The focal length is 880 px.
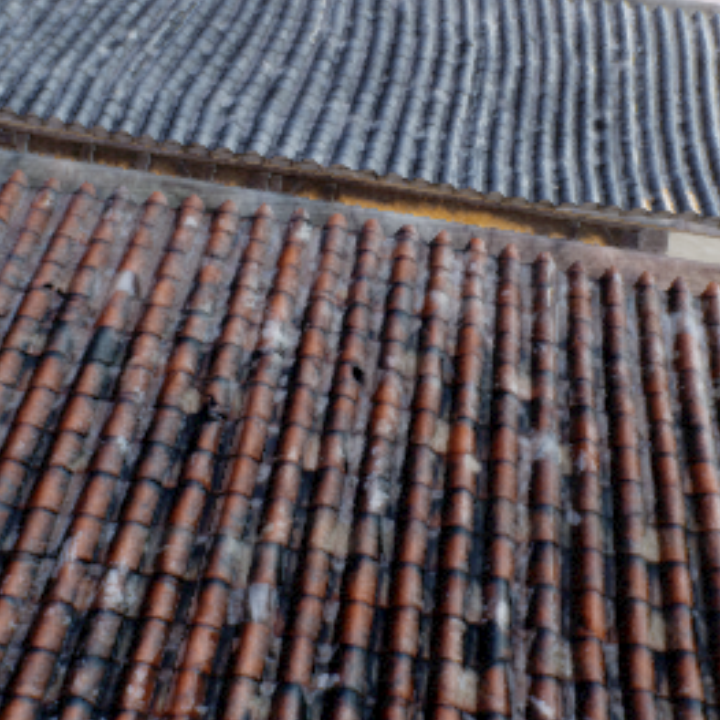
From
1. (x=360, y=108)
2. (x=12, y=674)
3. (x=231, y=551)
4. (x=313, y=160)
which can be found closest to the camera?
(x=12, y=674)

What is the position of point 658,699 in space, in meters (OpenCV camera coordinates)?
(1.31, 1.46, 4.01)

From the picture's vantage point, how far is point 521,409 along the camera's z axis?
476 centimetres

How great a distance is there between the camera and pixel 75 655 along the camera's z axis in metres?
3.89

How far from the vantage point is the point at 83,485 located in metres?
4.30

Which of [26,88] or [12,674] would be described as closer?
[12,674]

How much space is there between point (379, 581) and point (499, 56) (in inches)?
282

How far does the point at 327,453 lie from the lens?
14.7ft

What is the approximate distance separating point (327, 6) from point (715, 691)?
27.1ft

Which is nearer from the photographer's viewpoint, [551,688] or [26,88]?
[551,688]

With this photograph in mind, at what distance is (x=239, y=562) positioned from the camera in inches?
165

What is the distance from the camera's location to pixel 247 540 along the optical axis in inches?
167

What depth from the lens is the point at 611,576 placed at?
4.30 m

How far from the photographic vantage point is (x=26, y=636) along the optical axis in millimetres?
3929

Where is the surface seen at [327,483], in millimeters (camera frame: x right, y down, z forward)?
(-154, 572, 4370)

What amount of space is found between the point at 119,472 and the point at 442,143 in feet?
18.0

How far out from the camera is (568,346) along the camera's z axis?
5029 millimetres

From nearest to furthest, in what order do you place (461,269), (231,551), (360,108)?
(231,551) < (461,269) < (360,108)

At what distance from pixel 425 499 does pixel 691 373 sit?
5.79 feet

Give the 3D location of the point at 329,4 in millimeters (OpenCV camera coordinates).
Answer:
(-347, -4188, 9827)

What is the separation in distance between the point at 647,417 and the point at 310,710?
2.32 meters

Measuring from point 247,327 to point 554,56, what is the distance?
6515 millimetres

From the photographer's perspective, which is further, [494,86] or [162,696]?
[494,86]
